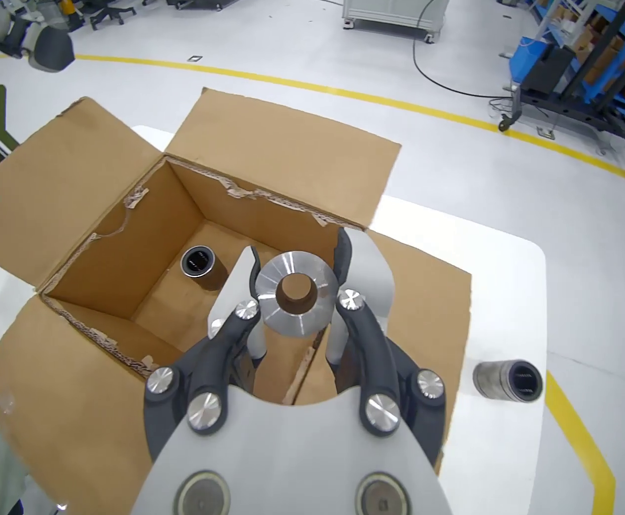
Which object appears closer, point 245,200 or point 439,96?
point 245,200

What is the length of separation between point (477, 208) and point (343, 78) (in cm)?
147.7

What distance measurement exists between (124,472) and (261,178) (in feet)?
1.01

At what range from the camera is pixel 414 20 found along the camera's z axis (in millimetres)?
2080

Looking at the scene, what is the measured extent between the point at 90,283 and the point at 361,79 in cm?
225.7

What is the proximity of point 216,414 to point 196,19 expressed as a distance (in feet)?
12.97

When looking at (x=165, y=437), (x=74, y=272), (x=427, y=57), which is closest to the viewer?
(x=165, y=437)

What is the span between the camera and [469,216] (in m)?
1.26

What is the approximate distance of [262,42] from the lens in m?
2.12

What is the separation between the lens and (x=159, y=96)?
1.72 m

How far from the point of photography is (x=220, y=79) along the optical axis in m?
1.82

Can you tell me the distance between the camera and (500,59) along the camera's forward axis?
82.97 inches

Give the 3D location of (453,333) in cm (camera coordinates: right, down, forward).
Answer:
(13.0, 7.1, 22.0)

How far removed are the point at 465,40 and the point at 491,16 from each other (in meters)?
1.22

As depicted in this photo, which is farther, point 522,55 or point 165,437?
point 522,55

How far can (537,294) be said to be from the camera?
39.9 cm

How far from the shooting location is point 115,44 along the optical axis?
2.19m

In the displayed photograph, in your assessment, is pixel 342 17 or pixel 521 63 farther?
pixel 342 17

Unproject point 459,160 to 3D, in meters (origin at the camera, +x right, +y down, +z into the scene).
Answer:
(0.922, -0.614, 1.449)

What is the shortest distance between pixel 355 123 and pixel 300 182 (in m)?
1.57

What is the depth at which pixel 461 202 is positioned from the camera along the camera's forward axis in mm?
1303

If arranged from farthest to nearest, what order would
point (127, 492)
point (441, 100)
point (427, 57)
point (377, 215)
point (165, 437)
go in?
1. point (427, 57)
2. point (441, 100)
3. point (377, 215)
4. point (127, 492)
5. point (165, 437)

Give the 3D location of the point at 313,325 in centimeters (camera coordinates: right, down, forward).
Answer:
(0.0, 2.9, 10.0)
